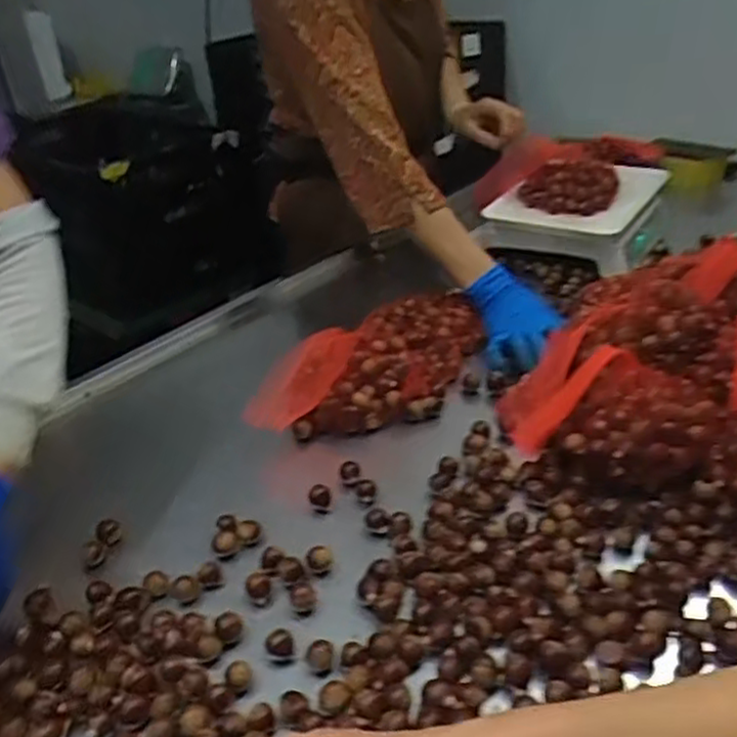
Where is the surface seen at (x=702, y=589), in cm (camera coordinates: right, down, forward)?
(28.3, 18.7, 63.1)

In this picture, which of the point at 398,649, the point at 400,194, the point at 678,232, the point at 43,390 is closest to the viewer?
the point at 398,649

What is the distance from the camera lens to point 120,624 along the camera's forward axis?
2.012 ft

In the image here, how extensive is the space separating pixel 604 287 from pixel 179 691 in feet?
2.271

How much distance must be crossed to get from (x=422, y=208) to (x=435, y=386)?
0.237 metres

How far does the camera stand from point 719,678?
1.164 feet

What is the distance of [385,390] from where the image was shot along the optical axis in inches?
33.31

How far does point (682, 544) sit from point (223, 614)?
395 mm

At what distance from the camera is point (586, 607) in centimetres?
60.3

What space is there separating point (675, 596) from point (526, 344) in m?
0.378

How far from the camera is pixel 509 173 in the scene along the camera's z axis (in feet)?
4.107

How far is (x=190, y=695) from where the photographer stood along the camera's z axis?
555mm

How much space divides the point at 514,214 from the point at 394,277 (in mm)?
212

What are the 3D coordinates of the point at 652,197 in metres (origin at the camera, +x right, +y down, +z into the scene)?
(0.487, -0.294, 1.277)

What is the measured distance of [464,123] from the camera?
4.060ft

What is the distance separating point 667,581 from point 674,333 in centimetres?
28.7

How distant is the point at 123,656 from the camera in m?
0.581

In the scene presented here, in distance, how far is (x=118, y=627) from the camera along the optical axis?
2.010 ft

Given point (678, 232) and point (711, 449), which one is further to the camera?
point (678, 232)

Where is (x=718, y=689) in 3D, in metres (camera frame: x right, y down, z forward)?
(0.163, 0.150, 0.348)

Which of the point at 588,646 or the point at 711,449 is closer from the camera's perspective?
the point at 588,646

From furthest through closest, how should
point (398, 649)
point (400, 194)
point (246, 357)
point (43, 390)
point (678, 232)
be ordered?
1. point (678, 232)
2. point (246, 357)
3. point (400, 194)
4. point (43, 390)
5. point (398, 649)
